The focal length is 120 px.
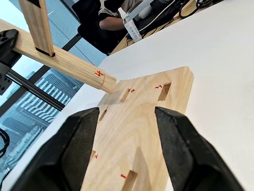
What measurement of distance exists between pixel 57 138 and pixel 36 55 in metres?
0.210

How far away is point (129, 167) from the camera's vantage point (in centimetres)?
14.3

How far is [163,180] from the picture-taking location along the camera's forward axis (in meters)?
0.118

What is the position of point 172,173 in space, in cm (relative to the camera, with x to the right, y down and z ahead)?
(2.7, 4.1, 7.1)

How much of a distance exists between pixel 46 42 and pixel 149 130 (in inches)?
7.83

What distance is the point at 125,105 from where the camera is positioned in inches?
8.78

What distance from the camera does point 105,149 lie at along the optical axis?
0.186 meters

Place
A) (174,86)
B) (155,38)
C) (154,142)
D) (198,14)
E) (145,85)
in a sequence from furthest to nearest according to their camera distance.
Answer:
1. (155,38)
2. (198,14)
3. (145,85)
4. (174,86)
5. (154,142)

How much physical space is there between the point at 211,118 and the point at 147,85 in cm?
11.2

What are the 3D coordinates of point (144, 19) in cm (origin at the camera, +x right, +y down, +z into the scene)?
(8.7, -41.7, 60.8)

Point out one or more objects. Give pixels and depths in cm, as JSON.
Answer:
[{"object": "board", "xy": [147, 119], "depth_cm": 17.2}]

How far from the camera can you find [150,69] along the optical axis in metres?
0.303

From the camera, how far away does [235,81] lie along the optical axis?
6.05 inches

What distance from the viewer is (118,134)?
18.9cm

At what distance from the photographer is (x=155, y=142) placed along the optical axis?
143 mm

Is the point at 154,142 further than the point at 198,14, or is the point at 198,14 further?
the point at 198,14

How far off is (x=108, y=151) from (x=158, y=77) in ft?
0.490

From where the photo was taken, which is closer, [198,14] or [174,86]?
[174,86]
